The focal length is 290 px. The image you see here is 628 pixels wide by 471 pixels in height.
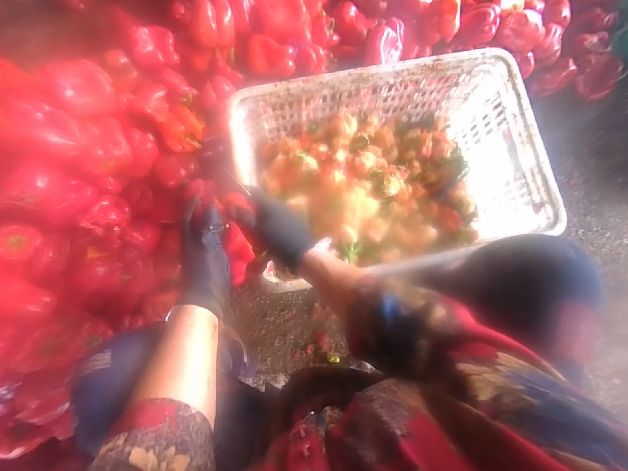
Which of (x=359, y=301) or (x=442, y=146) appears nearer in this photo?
(x=359, y=301)

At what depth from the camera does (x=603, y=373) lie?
2.485 feet

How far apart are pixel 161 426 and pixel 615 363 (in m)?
1.075

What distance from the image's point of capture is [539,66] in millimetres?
748

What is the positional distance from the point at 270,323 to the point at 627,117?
124.2 centimetres

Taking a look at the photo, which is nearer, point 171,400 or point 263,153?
point 171,400

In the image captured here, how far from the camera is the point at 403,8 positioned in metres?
0.735

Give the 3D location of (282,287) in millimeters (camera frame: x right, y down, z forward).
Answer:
(-48, 80, 446)

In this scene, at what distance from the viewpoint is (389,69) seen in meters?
0.507

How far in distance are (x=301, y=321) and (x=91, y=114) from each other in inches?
23.71

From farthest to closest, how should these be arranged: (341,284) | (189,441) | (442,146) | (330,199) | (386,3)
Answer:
(386,3) > (442,146) > (330,199) > (341,284) > (189,441)

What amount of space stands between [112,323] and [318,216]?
499mm

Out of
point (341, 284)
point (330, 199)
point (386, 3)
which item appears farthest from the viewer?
point (386, 3)

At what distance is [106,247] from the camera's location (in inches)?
23.72

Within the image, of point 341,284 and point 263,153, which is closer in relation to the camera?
point 341,284

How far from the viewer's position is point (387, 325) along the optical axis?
282 millimetres

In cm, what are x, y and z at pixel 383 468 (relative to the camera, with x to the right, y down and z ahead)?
(3.9, 13.1, 16.2)

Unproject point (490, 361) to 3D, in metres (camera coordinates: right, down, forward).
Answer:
(0.131, 0.094, 0.214)

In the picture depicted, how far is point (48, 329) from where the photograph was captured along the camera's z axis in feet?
1.849

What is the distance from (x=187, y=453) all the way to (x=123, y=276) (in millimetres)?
516

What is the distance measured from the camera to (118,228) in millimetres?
589

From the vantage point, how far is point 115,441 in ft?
0.764

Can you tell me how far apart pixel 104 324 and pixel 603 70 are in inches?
54.00
